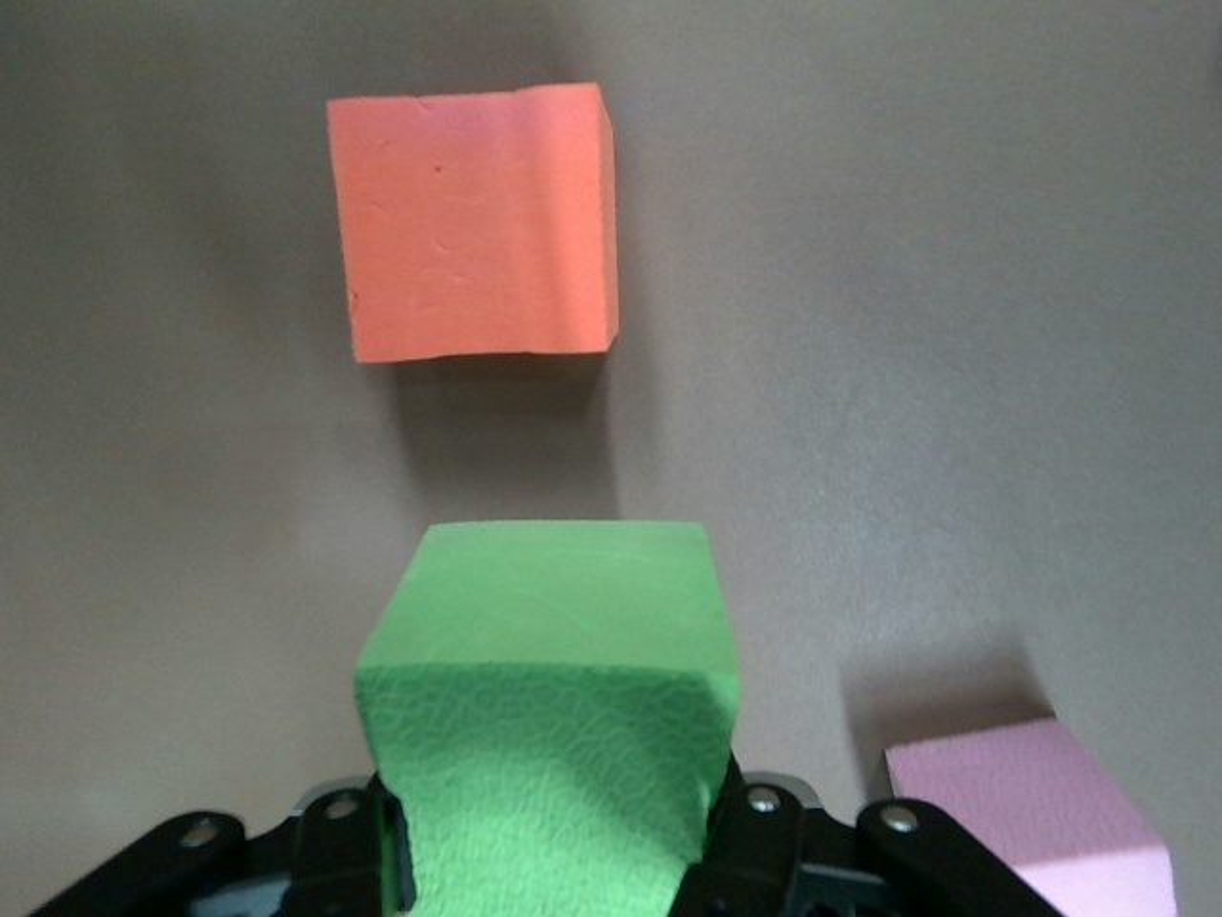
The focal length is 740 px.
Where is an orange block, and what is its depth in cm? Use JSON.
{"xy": [478, 199], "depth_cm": 16.7}
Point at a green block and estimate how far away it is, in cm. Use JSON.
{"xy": [548, 673], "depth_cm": 10.8}
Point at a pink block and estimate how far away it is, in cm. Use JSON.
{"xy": [1024, 788], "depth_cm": 22.5}
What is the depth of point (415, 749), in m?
0.114
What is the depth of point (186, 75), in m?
0.223
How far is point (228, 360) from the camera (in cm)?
24.3
